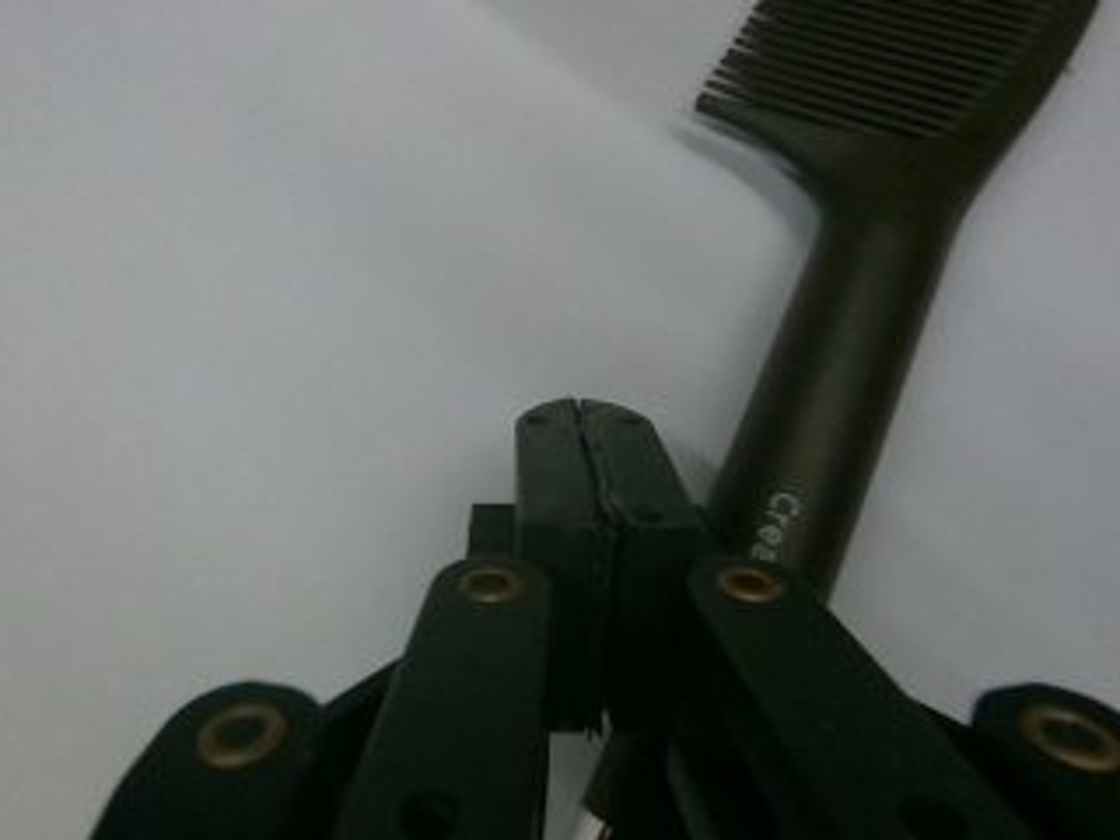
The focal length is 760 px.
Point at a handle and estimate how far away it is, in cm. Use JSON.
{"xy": [817, 421], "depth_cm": 10.1}
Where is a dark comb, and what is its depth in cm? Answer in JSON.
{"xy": [887, 92], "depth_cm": 12.1}
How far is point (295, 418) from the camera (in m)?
0.121
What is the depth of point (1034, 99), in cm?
12.0
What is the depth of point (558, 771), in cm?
8.9
